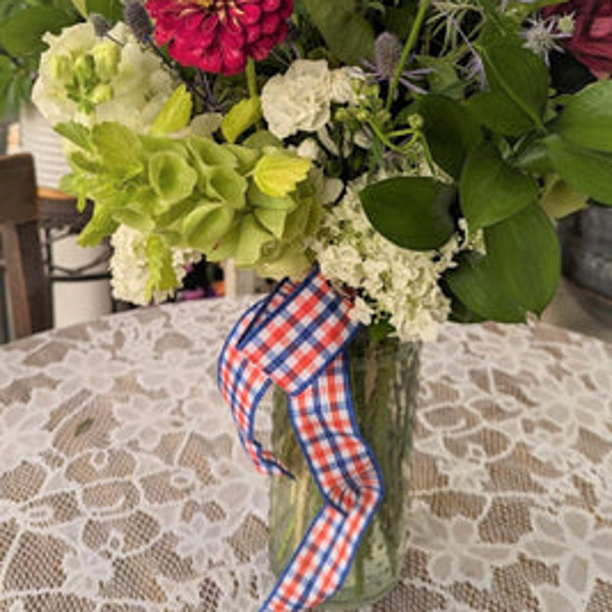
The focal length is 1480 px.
[request] What is the direct line distance between the clear glass vase @ <390, 452> and the spot at pixel <464, 267>?
[reply] About 167 millimeters.
[request] Tell me how far into the scene the gingham ribbon @ <319, 427> sits, measured from the camera.
[reply] About 907 millimeters.
[request] 600 millimeters — is the spot at pixel <464, 267> closer than that to the camera? Yes or no?
[reply] No.
